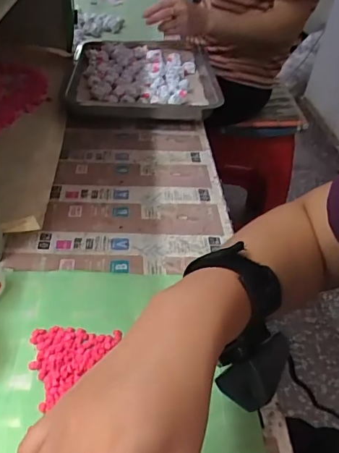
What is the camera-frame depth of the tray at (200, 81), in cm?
70.6
